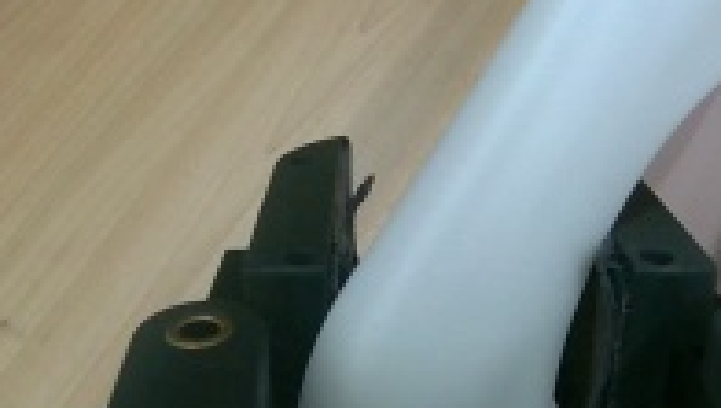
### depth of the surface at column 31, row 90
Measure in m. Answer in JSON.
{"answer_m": 0.398}

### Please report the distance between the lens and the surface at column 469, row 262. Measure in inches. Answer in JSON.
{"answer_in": 3.3}

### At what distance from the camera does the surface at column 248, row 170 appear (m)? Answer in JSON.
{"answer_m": 0.365}

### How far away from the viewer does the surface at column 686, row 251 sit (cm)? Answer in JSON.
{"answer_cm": 8.6}

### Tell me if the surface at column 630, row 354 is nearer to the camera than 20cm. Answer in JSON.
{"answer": true}

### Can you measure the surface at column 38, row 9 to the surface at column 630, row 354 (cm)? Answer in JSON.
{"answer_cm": 40.3}

